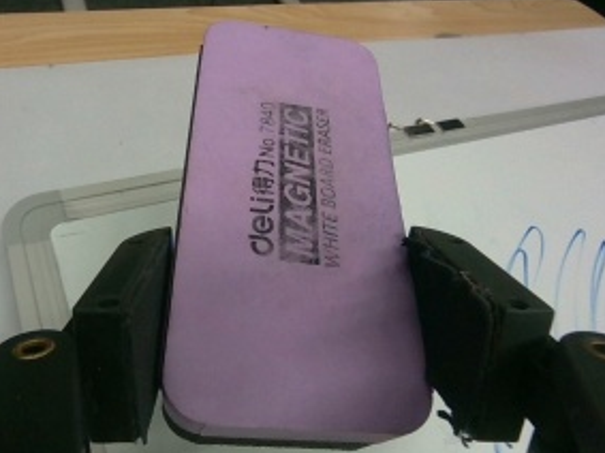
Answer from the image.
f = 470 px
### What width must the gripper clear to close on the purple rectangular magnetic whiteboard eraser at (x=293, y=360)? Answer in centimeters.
4.9 cm

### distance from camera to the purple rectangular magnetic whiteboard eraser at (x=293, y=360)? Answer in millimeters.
86 mm

